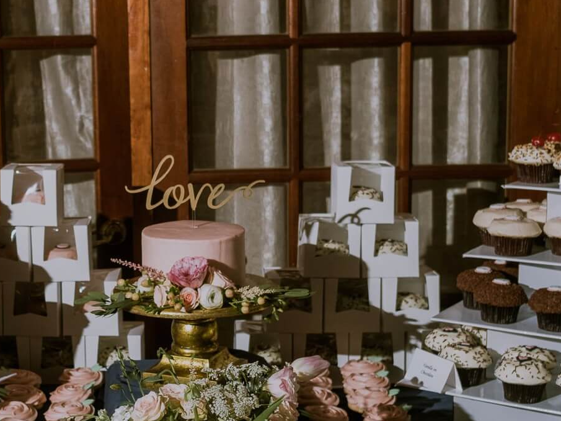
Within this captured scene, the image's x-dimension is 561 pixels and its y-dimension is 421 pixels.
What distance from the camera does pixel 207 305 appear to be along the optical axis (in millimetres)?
2309

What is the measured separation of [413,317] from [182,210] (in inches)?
32.2

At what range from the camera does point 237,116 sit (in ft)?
10.6

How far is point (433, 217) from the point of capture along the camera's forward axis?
3.34 metres

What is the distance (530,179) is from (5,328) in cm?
158

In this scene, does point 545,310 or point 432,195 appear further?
point 432,195

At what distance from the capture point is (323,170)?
326 cm

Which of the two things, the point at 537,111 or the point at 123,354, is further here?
the point at 537,111

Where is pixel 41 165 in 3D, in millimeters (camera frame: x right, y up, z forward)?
(-715, 136, 2817)

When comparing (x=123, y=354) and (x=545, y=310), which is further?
(x=545, y=310)

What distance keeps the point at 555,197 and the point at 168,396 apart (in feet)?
4.08

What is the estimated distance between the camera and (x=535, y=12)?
3.26 metres

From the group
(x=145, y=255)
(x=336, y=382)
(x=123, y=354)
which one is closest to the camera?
(x=123, y=354)

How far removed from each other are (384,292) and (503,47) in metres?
0.96

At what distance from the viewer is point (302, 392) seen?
2.56 meters

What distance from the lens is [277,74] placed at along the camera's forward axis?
10.6ft

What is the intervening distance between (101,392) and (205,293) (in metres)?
0.67

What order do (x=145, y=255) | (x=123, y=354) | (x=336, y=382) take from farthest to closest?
(x=336, y=382)
(x=145, y=255)
(x=123, y=354)

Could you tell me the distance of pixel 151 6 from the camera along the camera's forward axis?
3107 millimetres

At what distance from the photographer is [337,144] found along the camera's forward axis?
3.28 m

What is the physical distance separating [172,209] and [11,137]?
1.95 feet

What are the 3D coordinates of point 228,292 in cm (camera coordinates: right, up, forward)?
(-13, -20, 235)

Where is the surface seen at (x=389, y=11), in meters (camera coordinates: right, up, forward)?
(0.36, 0.66, 3.25)
